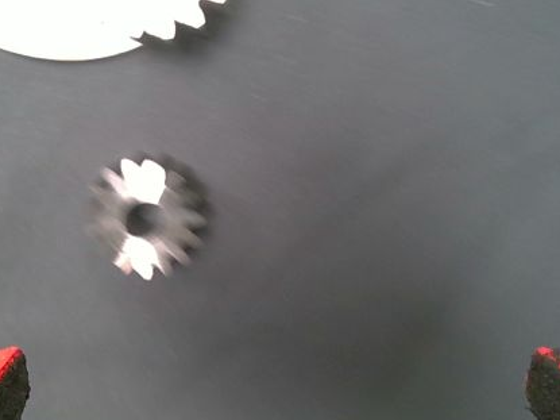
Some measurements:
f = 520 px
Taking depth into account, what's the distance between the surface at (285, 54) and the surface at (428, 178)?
approximately 7.0 centimetres
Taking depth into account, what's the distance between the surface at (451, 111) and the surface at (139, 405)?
approximately 17.4 centimetres
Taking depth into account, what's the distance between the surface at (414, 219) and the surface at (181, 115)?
approximately 9.7 centimetres
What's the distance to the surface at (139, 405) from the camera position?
approximately 21.8 centimetres
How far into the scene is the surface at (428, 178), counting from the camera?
approximately 20.0 centimetres
